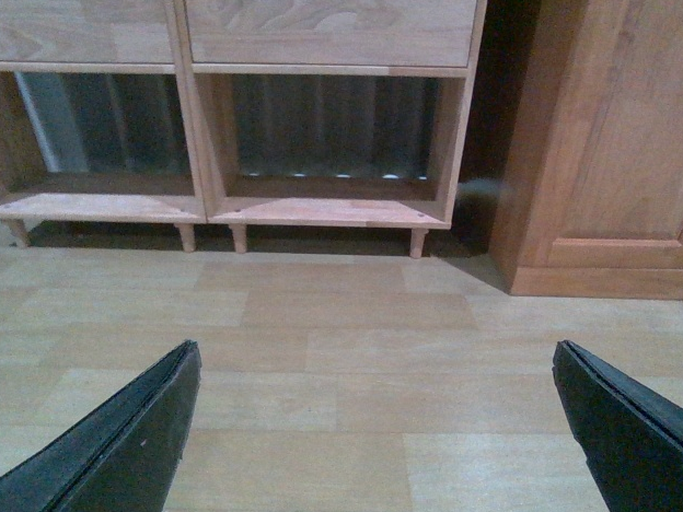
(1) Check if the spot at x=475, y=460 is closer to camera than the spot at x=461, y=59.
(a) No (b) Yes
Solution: (b)
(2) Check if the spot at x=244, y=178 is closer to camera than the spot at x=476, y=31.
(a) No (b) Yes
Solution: (a)
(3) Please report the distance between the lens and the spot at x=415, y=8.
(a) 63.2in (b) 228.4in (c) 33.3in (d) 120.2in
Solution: (c)
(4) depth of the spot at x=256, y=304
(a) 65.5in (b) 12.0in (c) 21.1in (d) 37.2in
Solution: (d)
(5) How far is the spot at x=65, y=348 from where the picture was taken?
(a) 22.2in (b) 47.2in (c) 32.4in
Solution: (c)
